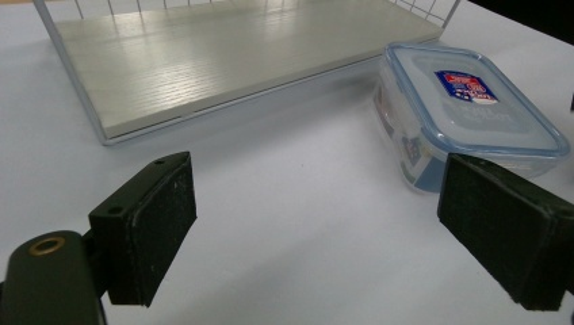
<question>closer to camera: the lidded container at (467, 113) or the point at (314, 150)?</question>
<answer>The lidded container at (467, 113) is nearer.</answer>
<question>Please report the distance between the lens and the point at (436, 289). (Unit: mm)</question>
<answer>Around 161 mm.</answer>
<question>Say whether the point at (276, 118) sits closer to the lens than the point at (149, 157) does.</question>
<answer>no</answer>
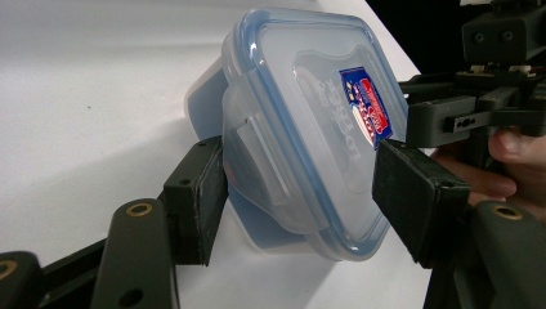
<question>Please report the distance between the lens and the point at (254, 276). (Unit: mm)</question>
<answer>Around 120 mm.</answer>
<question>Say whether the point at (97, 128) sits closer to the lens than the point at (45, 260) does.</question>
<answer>no</answer>
